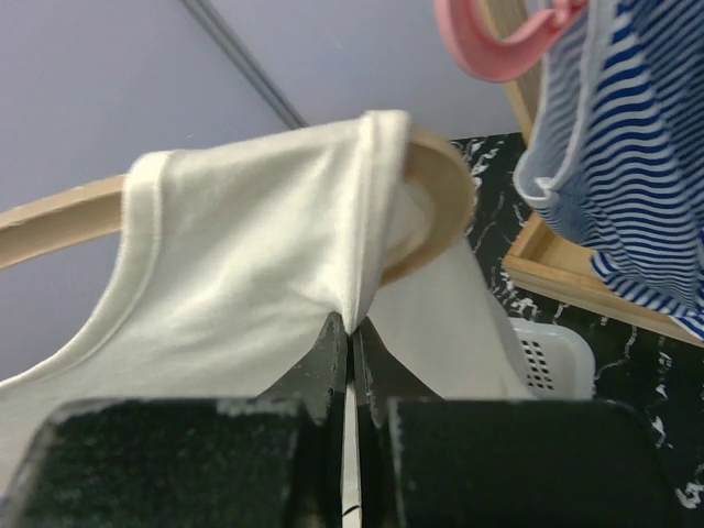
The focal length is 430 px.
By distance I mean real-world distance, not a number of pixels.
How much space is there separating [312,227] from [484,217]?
1.862ft

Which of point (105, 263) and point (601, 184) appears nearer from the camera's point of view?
point (601, 184)

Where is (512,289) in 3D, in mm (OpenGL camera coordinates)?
(202, -27, -558)

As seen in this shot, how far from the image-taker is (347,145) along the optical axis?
0.394 ft

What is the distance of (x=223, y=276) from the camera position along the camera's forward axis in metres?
0.145

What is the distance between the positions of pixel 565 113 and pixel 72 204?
217 mm

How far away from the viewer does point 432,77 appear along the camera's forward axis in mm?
701

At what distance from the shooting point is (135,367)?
16.7cm

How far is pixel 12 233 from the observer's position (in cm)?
12.8

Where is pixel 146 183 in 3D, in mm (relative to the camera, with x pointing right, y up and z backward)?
(-58, 24, -119)

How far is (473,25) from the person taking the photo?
0.157 metres

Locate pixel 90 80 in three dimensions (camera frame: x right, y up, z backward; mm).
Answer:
(-427, 302, -685)

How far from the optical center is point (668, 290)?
34.8cm

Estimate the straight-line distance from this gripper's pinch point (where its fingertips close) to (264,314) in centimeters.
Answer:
3.1

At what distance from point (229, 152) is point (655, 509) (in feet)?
0.394

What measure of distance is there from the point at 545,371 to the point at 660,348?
0.384ft

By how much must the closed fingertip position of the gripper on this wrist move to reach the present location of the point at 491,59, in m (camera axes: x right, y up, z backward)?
(0.055, 0.102, -0.020)

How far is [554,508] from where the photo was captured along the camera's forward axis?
0.029 meters

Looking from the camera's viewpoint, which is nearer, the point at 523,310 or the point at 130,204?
the point at 130,204

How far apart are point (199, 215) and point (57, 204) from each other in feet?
0.130

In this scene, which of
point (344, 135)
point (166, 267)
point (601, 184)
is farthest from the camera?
point (601, 184)

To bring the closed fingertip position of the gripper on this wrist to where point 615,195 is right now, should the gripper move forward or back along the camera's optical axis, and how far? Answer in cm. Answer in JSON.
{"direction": "forward", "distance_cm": 11.5}

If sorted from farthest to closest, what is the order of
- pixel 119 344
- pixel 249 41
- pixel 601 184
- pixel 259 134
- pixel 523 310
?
pixel 259 134 → pixel 249 41 → pixel 523 310 → pixel 601 184 → pixel 119 344

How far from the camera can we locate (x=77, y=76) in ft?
2.201

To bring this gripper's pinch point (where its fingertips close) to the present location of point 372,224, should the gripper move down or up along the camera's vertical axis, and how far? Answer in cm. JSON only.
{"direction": "up", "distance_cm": 3.2}

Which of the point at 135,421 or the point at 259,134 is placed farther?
the point at 259,134

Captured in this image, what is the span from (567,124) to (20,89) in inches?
29.53
